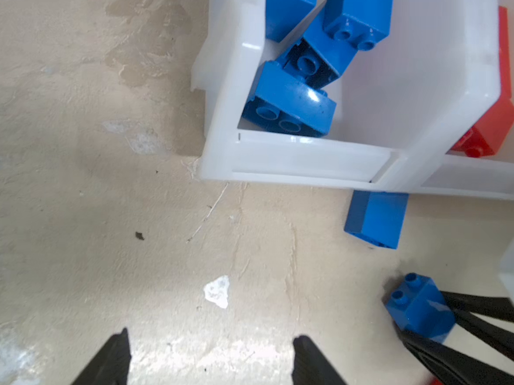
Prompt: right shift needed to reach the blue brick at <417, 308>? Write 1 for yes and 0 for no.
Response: 1

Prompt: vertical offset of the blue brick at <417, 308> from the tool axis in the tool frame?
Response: 70 millimetres down.

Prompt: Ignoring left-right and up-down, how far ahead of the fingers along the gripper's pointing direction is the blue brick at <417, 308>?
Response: Roughly 80 millimetres.

